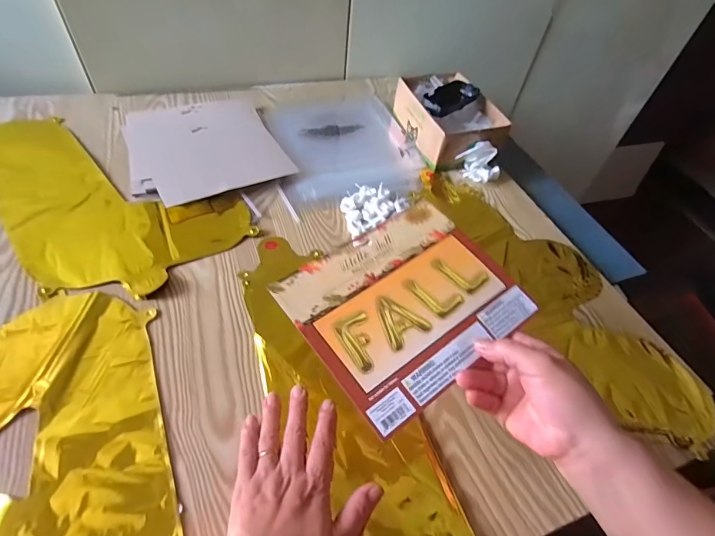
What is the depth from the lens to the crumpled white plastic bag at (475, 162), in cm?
63.0
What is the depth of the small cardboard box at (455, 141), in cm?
68.1
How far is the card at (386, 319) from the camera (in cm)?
35.8
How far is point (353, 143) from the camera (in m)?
0.669
